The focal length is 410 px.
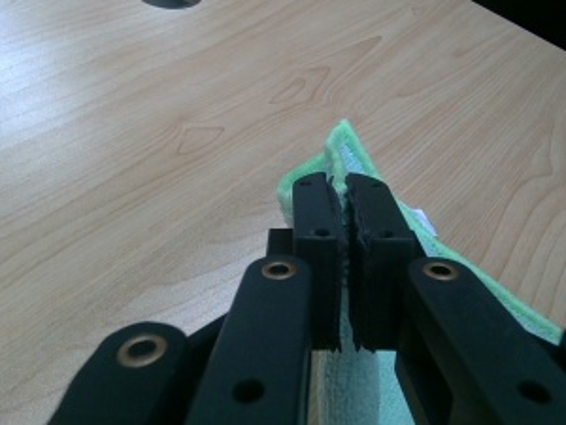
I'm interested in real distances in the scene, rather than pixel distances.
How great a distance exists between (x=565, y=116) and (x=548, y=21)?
171 mm

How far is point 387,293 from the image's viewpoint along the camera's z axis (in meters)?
0.083

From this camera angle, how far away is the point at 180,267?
0.573 feet

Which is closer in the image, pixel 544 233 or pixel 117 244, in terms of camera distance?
pixel 117 244

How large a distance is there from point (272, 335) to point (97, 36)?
264 mm

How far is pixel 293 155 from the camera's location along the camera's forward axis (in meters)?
0.225

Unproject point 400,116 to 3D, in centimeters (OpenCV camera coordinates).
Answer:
(7.7, -6.3, 26.2)

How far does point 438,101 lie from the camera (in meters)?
0.280

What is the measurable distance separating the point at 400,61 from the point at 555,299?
0.197 metres

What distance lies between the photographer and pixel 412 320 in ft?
0.245

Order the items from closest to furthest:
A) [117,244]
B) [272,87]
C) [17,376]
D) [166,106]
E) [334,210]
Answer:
[334,210]
[17,376]
[117,244]
[166,106]
[272,87]

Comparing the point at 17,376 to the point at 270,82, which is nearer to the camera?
the point at 17,376

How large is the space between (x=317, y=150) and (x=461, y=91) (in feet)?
0.453

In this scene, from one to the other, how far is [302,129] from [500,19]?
0.283 meters

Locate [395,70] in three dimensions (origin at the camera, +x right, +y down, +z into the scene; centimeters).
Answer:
(8.2, -10.3, 29.4)

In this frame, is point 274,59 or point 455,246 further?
point 274,59

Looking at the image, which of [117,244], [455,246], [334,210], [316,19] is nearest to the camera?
[334,210]

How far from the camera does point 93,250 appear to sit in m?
0.174

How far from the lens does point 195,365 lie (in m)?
0.066

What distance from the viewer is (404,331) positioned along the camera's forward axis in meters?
0.078

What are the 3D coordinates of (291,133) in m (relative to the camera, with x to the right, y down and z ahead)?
(0.005, -0.045, 0.235)

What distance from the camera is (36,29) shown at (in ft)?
0.840

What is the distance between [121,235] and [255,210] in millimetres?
60
